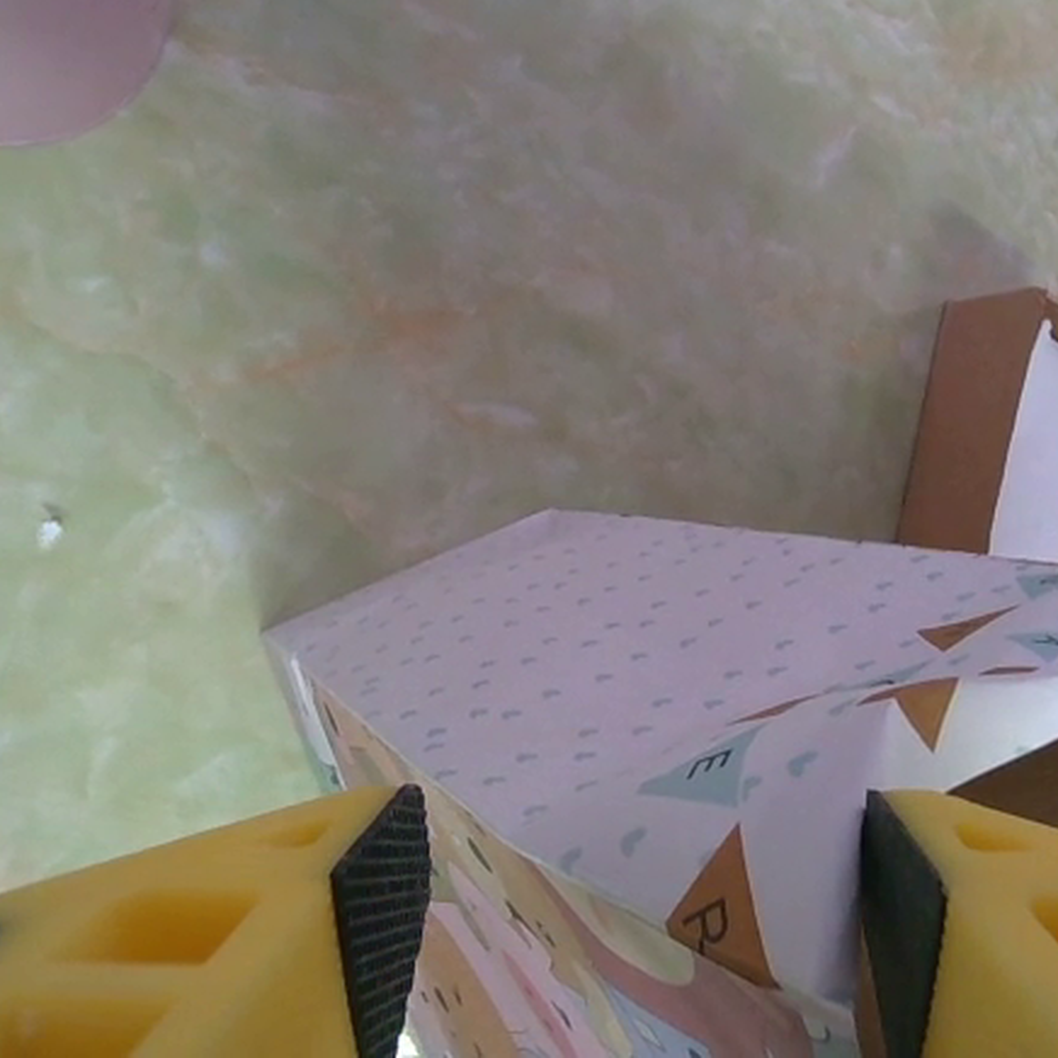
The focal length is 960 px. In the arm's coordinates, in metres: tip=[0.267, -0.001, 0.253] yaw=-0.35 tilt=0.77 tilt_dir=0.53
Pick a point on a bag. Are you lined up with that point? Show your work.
Bag: at (653, 670)
Going straight down, the gripper lands at: (241, 598)
Error right in the image ≈ 0.050 m
Error up in the image ≈ -0.003 m
Image right, in the arm's axes = (cos(yaw), sin(yaw)) = (cos(-0.35), sin(-0.35)) = (0.939, -0.343)
Image up, in the arm's axes = (-sin(yaw), cos(yaw)) = (0.343, 0.939)
Move = error right × image right + error up × image up = 0.050 × (0.939, -0.343) + (-0.003) × (0.343, 0.939) = (0.046, -0.020) m
New position = tip + move = (0.267, -0.001) + (0.046, -0.020) = (0.313, -0.021) m
Length of the move = √(0.046² + (-0.020)²) = 0.050 m
Lined up (within 0.02 m)? 0.050 ≥ 0.02, so no
